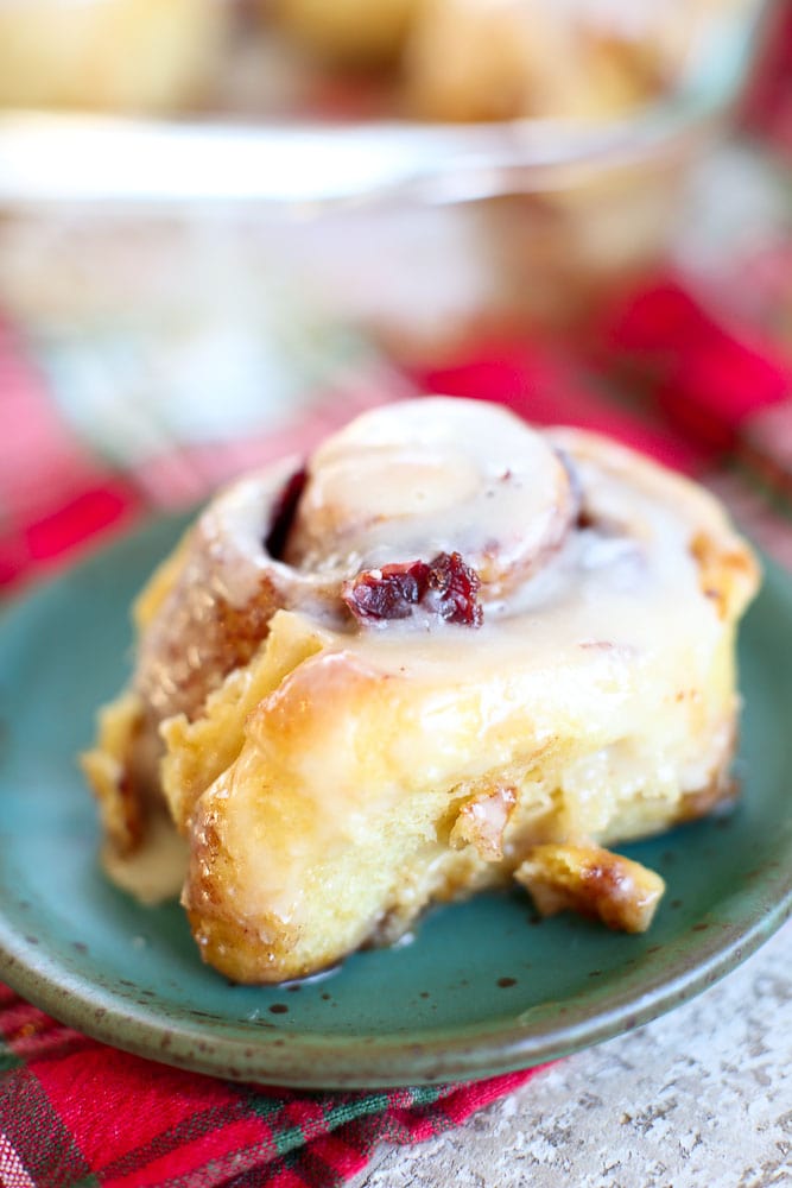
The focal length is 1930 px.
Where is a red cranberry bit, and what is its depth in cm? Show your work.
Pixel: (417, 591)
Opposite edges: (341, 594), (477, 589)
Size in the image = √((477 − 341)² + (594 − 589)²) = 136 px
Real size ≈ 1.7 cm
Distance from the camera = focal length × real size ÷ size in the image = 1930 × 1.7 ÷ 136 = 24.1 cm
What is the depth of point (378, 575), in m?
0.240
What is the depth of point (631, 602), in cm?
25.1
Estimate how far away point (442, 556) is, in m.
0.244
